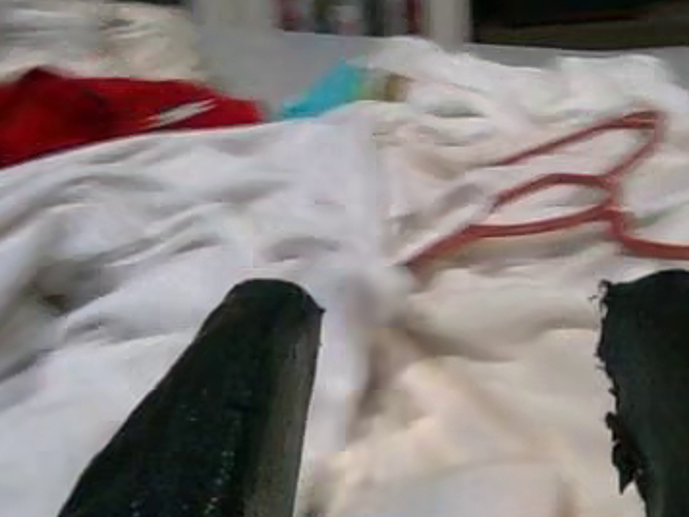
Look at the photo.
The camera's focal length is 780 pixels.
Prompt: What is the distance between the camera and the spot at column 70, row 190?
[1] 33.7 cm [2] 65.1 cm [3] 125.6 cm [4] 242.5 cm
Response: [1]

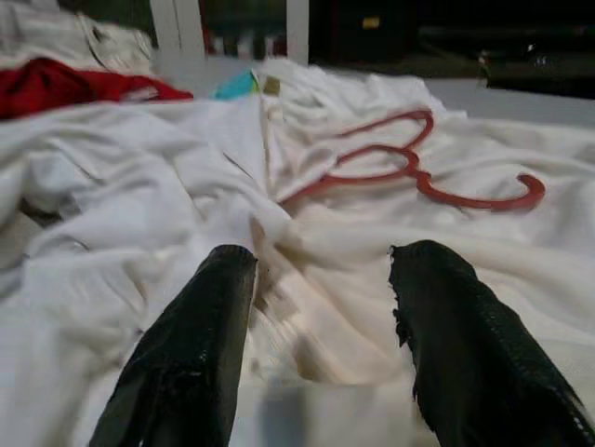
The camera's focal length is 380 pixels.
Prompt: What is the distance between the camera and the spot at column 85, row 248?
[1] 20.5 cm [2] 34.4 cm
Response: [1]

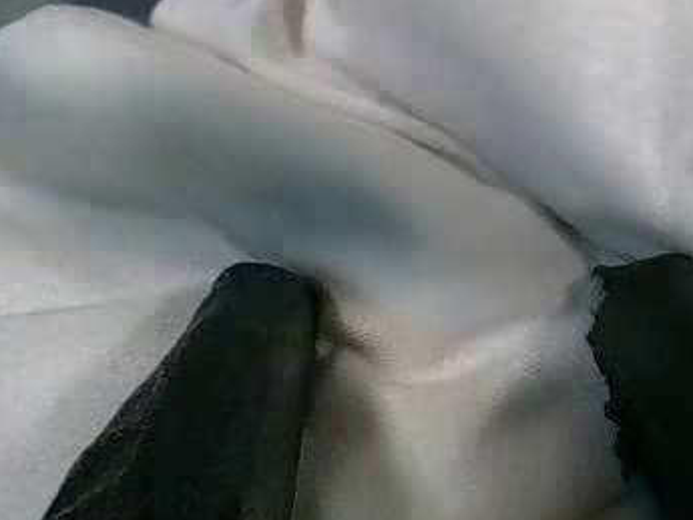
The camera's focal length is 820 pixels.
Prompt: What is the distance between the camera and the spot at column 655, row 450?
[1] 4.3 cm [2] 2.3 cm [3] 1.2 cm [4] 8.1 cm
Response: [4]

